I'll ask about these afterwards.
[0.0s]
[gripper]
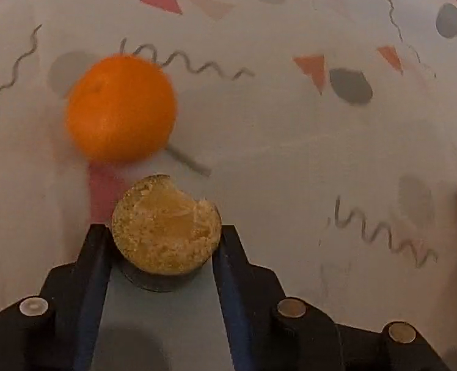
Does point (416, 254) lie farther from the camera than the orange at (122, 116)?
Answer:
yes
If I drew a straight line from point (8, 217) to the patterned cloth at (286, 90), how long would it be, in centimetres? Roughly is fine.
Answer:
14 cm
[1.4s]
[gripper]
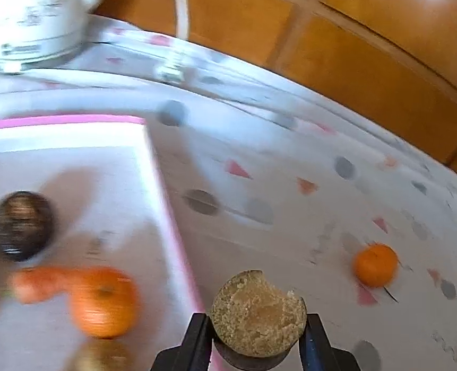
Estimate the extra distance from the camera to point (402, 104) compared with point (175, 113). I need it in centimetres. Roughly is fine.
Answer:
15 cm
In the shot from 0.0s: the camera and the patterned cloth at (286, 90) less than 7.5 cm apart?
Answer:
no
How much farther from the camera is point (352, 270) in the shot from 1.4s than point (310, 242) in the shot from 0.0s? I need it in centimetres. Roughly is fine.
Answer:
12 cm
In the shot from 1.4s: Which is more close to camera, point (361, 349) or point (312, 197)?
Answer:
point (361, 349)
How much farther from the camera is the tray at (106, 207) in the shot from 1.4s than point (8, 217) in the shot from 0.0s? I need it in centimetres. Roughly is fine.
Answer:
11 cm
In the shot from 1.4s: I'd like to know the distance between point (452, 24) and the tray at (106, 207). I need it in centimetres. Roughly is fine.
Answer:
53 cm
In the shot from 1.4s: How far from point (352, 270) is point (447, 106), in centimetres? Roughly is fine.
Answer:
39 cm
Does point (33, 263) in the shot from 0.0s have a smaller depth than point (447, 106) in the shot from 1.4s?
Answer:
yes
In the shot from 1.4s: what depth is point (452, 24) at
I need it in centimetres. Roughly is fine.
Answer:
37 cm
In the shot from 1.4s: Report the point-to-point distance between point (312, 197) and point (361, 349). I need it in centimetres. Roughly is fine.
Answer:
17 cm
